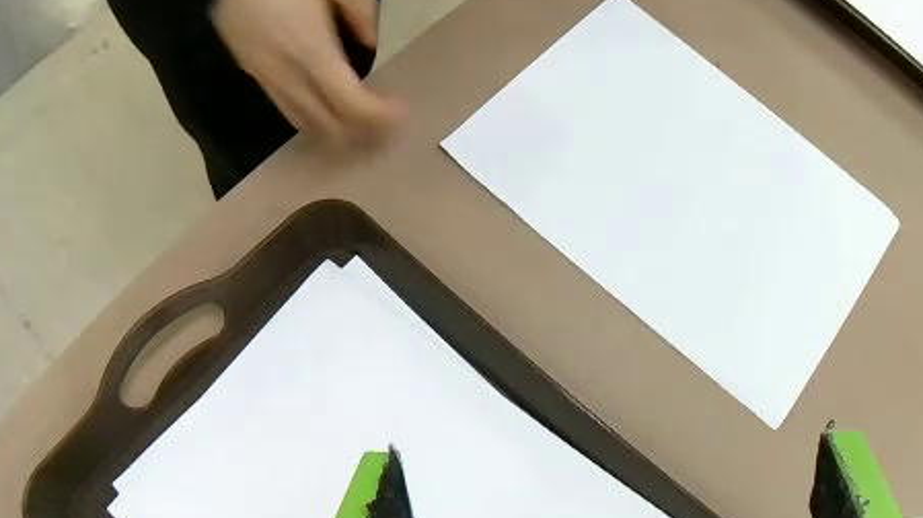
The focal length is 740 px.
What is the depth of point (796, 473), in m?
0.455
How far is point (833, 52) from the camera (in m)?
0.615
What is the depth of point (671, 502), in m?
0.416
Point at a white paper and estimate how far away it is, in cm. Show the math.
Location: (636, 157)
Opposite edges: (528, 67), (840, 326)
Size in pixels = √((840 - 528)² + (326 - 67)²) = 405 px
Actual size ≈ 29.5 cm
Distance from the camera = focal length × actual size / size in pixels = 740 × 29.5 / 405 = 53.9 cm
